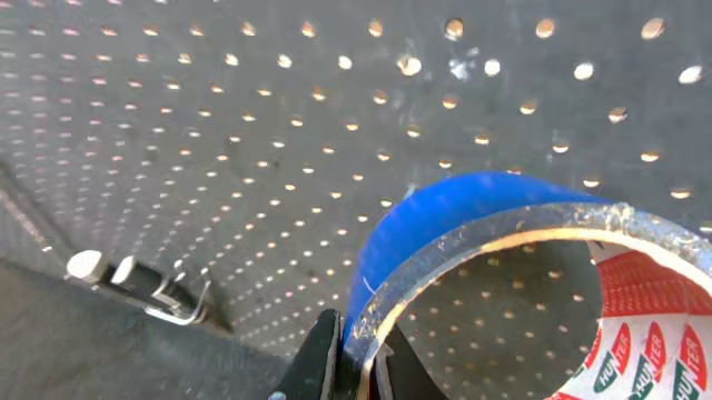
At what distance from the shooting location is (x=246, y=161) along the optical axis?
0.196 metres

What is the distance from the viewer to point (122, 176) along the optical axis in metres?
0.249

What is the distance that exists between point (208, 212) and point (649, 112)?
229mm

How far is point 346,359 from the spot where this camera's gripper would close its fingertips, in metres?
0.021

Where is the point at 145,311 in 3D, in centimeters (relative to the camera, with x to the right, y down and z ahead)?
(-24.3, 12.6, 42.2)

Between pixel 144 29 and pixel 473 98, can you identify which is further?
pixel 144 29

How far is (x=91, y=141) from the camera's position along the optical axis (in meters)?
0.238

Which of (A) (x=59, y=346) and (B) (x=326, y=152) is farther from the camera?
(A) (x=59, y=346)

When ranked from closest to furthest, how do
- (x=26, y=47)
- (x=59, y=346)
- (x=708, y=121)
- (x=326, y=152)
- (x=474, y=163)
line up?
(x=708, y=121) → (x=474, y=163) → (x=326, y=152) → (x=26, y=47) → (x=59, y=346)

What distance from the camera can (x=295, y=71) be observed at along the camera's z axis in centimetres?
15.3

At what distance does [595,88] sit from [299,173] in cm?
12.9

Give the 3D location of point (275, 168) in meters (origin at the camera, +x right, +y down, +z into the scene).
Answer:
(-0.041, -0.019, 0.191)

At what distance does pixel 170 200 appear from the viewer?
246 millimetres

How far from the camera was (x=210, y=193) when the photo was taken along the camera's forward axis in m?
0.225

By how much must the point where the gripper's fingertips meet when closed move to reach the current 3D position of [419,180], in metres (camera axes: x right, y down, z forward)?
(0.029, -0.041, 0.065)

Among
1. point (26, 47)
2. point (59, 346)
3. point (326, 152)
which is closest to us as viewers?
point (326, 152)

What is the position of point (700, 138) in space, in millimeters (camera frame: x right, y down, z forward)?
(110, -21, 115)

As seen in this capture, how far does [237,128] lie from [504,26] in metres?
0.129

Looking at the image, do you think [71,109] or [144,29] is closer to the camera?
[144,29]

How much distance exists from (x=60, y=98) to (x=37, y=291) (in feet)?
1.267

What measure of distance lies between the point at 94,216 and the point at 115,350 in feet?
0.582

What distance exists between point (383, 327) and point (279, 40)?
0.121 metres

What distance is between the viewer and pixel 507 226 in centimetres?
6.9

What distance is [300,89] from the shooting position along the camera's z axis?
157mm

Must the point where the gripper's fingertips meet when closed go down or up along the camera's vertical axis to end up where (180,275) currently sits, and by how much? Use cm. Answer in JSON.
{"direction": "down", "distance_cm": 3.1}

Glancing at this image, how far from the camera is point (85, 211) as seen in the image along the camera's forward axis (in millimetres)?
304

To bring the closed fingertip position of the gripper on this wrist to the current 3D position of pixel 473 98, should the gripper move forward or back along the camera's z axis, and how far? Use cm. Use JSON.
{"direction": "forward", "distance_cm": 3.4}
